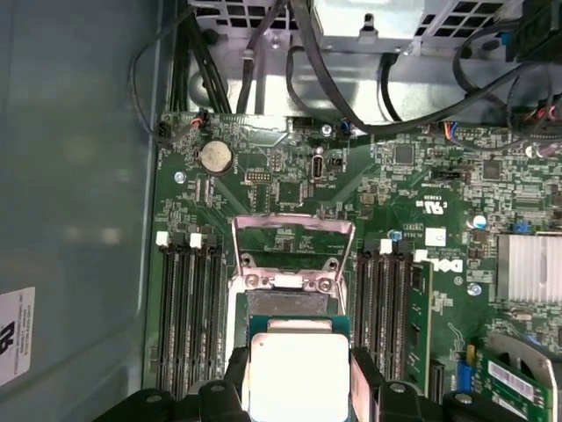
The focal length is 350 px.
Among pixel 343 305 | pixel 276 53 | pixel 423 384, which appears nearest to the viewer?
pixel 423 384

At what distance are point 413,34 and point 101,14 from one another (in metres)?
0.14

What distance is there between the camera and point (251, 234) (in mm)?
226

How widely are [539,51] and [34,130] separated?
227 millimetres

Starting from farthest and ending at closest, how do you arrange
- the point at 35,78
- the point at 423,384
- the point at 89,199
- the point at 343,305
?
the point at 343,305 → the point at 423,384 → the point at 89,199 → the point at 35,78

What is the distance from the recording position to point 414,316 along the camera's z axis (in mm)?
209

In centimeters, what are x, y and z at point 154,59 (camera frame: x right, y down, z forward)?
(-8.1, -10.1, 22.2)

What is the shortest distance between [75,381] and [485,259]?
241 mm

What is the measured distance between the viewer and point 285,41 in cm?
24.3

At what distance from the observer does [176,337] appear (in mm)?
221

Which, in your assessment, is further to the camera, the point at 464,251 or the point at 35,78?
the point at 464,251

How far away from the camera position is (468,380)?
0.21m

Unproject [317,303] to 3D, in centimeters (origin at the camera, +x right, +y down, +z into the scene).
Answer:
(2.4, 5.6, 22.1)

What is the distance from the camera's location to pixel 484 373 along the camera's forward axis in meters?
0.20

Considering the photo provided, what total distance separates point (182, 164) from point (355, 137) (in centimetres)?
11.5

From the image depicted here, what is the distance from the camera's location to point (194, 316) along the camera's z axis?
0.22 m

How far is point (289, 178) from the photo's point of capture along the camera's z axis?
0.750ft

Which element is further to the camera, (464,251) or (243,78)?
(243,78)

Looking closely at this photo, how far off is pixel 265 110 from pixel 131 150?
0.314ft

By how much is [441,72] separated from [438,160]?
6.8cm

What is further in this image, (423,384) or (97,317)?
(423,384)

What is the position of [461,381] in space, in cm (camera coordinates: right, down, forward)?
(11.5, 10.4, 21.7)

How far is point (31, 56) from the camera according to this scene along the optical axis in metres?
0.11
